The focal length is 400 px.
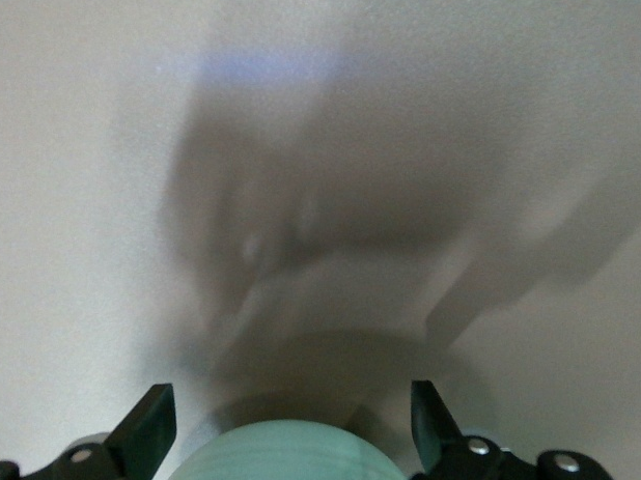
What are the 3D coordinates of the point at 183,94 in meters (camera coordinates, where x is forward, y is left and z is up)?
(0.122, 0.042, 0.044)

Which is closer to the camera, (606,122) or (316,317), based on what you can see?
(606,122)

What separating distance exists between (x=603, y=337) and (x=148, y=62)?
191mm

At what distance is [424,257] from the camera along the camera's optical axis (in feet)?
0.477

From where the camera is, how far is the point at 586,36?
0.349 ft

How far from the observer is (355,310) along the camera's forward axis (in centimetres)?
16.1

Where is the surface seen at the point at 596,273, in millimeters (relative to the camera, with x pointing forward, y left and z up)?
(143, -100, -12)

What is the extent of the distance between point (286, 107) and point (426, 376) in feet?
0.421

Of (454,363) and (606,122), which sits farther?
(454,363)

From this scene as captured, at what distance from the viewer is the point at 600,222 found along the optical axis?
13.3cm

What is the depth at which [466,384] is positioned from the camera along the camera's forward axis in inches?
6.98

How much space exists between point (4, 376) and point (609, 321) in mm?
274

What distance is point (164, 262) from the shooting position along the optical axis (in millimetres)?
155

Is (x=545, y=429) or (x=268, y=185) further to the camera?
(x=545, y=429)

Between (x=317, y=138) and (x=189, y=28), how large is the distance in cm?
4.8

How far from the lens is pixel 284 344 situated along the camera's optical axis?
0.173 m

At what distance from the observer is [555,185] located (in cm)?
12.8
